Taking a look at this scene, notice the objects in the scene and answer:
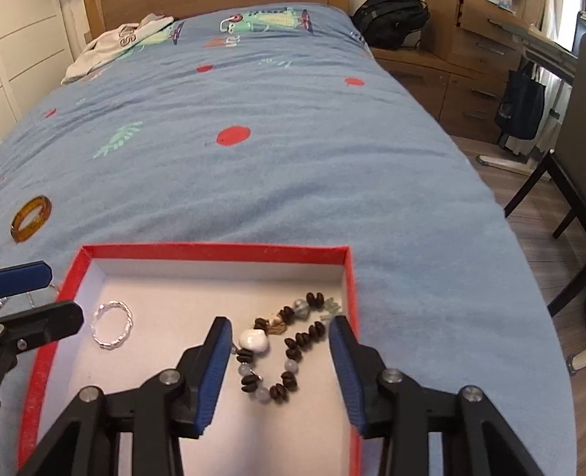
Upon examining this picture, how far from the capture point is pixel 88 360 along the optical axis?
15.2 centimetres

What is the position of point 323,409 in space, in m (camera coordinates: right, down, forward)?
(0.018, 0.097, 0.137)

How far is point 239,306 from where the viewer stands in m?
0.183

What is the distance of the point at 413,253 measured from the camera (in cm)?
20.6

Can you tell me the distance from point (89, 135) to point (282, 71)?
0.403 m

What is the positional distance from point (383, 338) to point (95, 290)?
0.223 metres

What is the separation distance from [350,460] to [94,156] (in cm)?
46.4

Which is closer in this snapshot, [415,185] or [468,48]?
[415,185]

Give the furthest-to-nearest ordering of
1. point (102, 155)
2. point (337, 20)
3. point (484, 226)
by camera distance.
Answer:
point (337, 20) > point (102, 155) > point (484, 226)

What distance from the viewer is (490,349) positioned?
153 millimetres

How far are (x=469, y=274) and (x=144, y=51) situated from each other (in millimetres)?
1294

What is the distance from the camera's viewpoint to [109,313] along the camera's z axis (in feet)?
0.586

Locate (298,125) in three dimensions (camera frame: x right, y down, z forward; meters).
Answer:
(0.008, -0.148, 0.348)

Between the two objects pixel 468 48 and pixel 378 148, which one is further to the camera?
pixel 468 48

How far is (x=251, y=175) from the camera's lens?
0.897 feet

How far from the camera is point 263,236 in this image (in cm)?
22.0

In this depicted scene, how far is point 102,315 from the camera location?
0.177 meters
